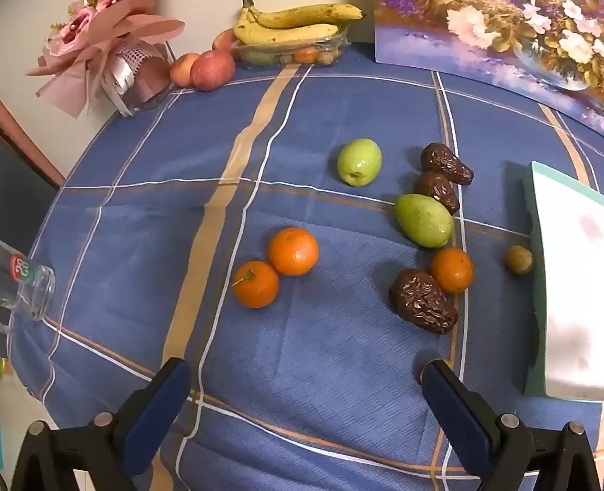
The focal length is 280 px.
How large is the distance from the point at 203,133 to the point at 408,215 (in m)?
0.284

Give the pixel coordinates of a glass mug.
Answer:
[16, 283]

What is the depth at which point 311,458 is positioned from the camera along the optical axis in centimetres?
15.2

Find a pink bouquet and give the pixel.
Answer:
(105, 45)

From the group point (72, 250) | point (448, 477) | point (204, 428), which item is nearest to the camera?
point (448, 477)

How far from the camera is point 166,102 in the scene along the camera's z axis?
1.376 ft

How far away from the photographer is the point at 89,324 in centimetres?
23.5

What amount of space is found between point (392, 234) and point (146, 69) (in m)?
0.485

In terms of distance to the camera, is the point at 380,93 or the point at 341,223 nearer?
the point at 341,223

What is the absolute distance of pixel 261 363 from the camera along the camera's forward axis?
19.5 cm

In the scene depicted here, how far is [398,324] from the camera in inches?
7.55

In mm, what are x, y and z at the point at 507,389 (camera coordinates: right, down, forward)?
(162, 106, 150)

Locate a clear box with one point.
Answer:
(284, 55)

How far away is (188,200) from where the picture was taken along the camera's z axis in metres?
0.283

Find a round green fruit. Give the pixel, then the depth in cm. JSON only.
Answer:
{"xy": [359, 162], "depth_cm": 23.1}

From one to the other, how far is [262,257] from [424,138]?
0.710 feet

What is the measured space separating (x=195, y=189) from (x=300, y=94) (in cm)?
19.2

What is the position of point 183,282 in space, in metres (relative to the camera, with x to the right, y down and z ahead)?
(-0.109, 0.032, 0.238)

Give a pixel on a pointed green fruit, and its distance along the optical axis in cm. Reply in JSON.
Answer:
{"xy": [424, 221], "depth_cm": 19.6}

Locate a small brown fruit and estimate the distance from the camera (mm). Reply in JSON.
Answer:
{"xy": [519, 259], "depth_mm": 179}

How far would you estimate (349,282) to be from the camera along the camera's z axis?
0.213 meters

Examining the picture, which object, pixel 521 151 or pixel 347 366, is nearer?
pixel 347 366

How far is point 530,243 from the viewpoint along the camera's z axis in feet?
0.658
